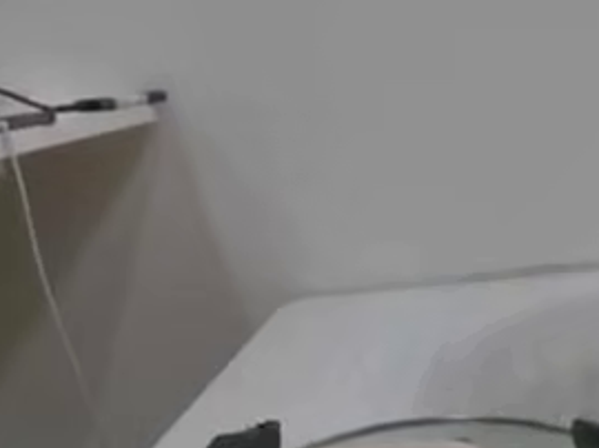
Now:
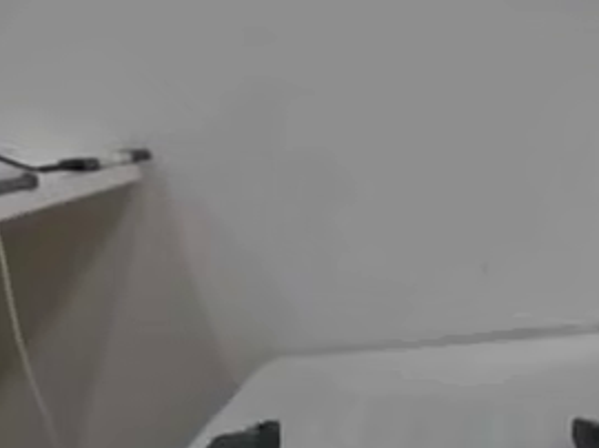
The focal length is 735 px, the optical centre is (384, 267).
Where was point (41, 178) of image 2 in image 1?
[57, 116]
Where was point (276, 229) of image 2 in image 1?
[293, 169]
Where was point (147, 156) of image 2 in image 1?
[163, 97]
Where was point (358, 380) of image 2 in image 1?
[379, 317]
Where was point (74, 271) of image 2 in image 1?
[92, 217]
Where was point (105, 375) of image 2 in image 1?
[126, 321]
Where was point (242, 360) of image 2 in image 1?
[263, 303]
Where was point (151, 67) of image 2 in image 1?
[165, 6]
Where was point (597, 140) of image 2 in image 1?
out of view
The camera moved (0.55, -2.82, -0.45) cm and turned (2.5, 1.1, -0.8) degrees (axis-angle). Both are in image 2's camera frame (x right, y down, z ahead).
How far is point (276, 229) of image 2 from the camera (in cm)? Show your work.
In image 1: (293, 169)
Lens distortion: small
Without the rotation = (293, 169) rotated by (-2.5, -1.1, 0.8) degrees = (280, 200)
Disparity in y = 200 - 229 = -29 px
Pixels from centre = 200 - 267 = -67 px
Depth = (focal length * move down - pixels from centre * move ahead) / disparity = (735 * (-2.82) - (-67) * (-0.45)) / (-29) = (-2072.7 - 30.15) / (-29) = -2102.85 / (-29) = 72.5 cm
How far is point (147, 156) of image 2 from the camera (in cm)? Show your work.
In image 1: (163, 97)
Lens distortion: small
Without the rotation = (163, 97) rotated by (-2.5, -1.1, 0.8) degrees = (152, 126)
Disparity in y = 126 - 156 = -30 px
Pixels from centre = 126 - 267 = -141 px
Depth = (focal length * move down - pixels from centre * move ahead) / disparity = (735 * (-2.82) - (-141) * (-0.45)) / (-30) = (-2072.7 - 63.45) / (-30) = -2136.15 / (-30) = 71.2 cm
